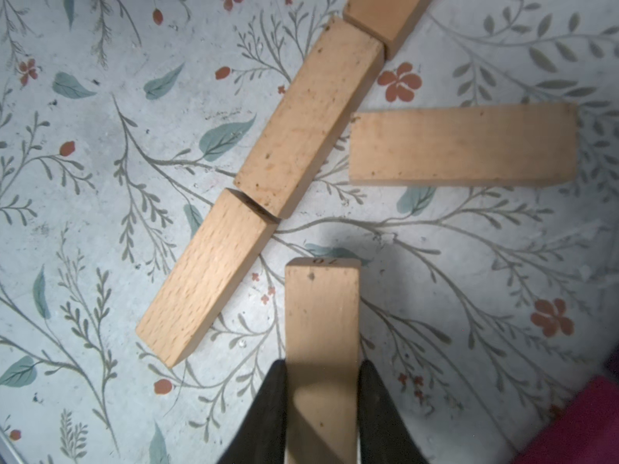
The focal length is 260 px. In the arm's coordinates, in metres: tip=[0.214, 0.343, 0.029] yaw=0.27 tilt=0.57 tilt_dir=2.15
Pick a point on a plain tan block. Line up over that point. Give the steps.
Plain tan block: at (322, 309)
Spot straight below the gripper: (327, 375)
Gap right in the image: about 0.001 m
Gap up in the image: about 0.026 m
Image right, in the arm's axes = (cos(yaw), sin(yaw)) = (cos(0.27), sin(0.27)) = (0.964, 0.267)
Image up, in the arm's axes = (-sin(yaw), cos(yaw)) = (-0.267, 0.964)
Move = gap right * image right + gap up * image up = 0.001 * (0.964, 0.267) + 0.026 * (-0.267, 0.964) = (-0.006, 0.025) m
Goal = tip + move = (0.214, 0.343) + (-0.006, 0.025) = (0.208, 0.368) m
Distance to move = sqrt((-0.006)^2 + 0.025^2) = 0.026 m
Lined up before moving (within 0.02 m)? 0.026 >= 0.02, so no
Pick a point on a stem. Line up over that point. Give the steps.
Stem: at (328, 224)
Spot straight below the gripper: (327, 375)
Gap right in the image: about -0.003 m
Gap up in the image: about 0.054 m
Image right, in the arm's axes = (cos(yaw), sin(yaw)) = (cos(0.27), sin(0.27)) = (0.964, 0.267)
Image up, in the arm's axes = (-sin(yaw), cos(yaw)) = (-0.267, 0.964)
Move = gap right * image right + gap up * image up = -0.003 * (0.964, 0.267) + 0.054 * (-0.267, 0.964) = (-0.017, 0.051) m
Goal = tip + move = (0.214, 0.343) + (-0.017, 0.051) = (0.197, 0.394) m
Distance to move = sqrt((-0.017)^2 + 0.051^2) = 0.054 m
Lined up before moving (within 0.02 m)? 0.054 >= 0.02, so no
